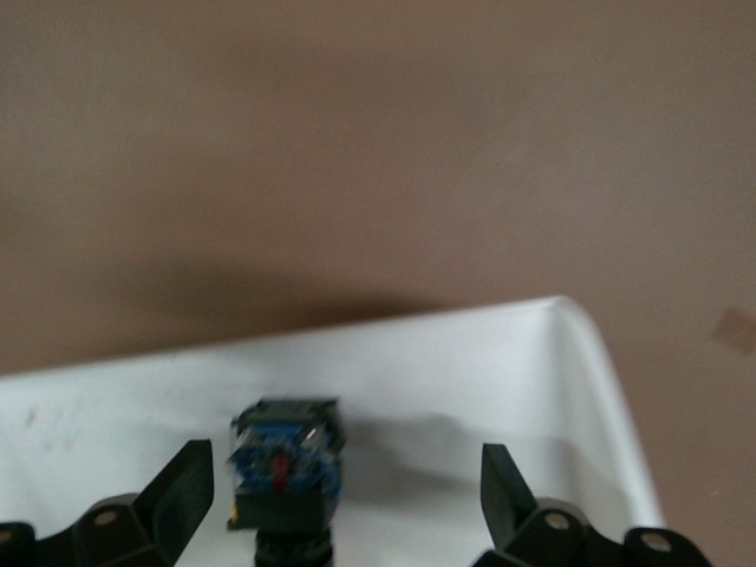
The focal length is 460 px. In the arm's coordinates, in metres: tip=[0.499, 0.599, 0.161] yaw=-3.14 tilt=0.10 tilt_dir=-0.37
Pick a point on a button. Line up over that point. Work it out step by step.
Button: pixel (284, 474)
Spot straight below the gripper: (379, 369)
Gap right in the image ≈ -0.041 m
Gap up in the image ≈ -0.035 m
Image right, in the arm's axes = (cos(yaw), sin(yaw)) = (cos(-3.14), sin(-3.14)) = (-1.000, -0.002)
Image up, in the arm's axes = (-sin(yaw), cos(yaw)) = (0.002, -1.000)
Move = gap right × image right + gap up × image up = -0.041 × (-1.000, -0.002) + (-0.035) × (0.002, -1.000) = (0.041, 0.035) m
New position = tip + move = (0.499, 0.599) + (0.041, 0.035) = (0.540, 0.634) m
Length of the move = √(0.041² + 0.035²) = 0.054 m
Lined up before moving (within 0.02 m)? 0.054 ≥ 0.02, so no
